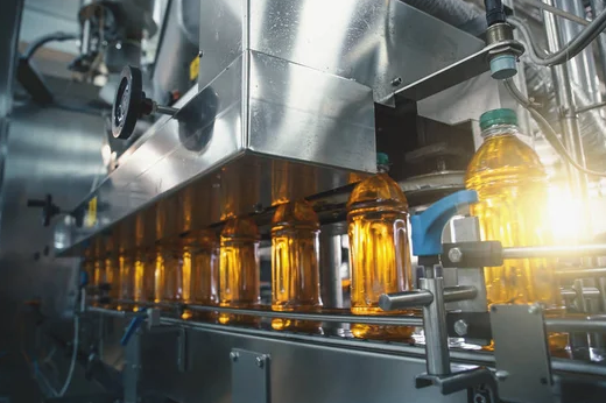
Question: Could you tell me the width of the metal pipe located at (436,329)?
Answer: 1.7 cm

